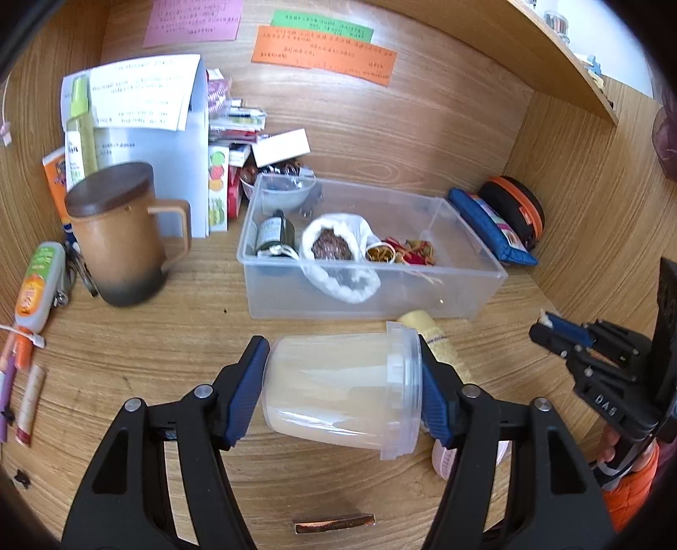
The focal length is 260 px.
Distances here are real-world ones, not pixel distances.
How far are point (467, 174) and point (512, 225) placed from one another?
0.482 feet

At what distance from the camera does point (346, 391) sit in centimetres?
8.7

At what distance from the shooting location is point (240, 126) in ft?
0.768

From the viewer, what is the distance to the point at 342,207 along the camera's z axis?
32.9 centimetres

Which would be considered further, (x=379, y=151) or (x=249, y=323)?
(x=379, y=151)

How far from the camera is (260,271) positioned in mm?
183

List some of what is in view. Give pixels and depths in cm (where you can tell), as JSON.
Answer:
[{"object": "cream plastic jar", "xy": [339, 389], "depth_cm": 8.8}, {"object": "clear plastic bin", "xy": [372, 292]}, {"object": "brown lidded mug", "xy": [116, 237], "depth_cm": 14.5}, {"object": "white drawstring pouch", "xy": [339, 254]}, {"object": "small copper strip", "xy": [334, 523]}]

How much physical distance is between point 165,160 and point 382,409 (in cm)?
30.3

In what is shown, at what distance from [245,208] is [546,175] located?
1.778 ft

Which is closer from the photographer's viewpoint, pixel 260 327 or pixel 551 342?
pixel 551 342

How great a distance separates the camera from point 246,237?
18.8 centimetres

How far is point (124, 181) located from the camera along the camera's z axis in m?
0.144

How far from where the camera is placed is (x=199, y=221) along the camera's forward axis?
0.279m

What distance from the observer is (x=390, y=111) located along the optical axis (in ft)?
1.165

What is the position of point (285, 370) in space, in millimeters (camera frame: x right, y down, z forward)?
(-21, 38, 95)

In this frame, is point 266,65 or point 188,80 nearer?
point 188,80

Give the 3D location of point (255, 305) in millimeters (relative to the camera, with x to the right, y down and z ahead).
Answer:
(-71, 27, 212)

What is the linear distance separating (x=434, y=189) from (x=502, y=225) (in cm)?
15.6
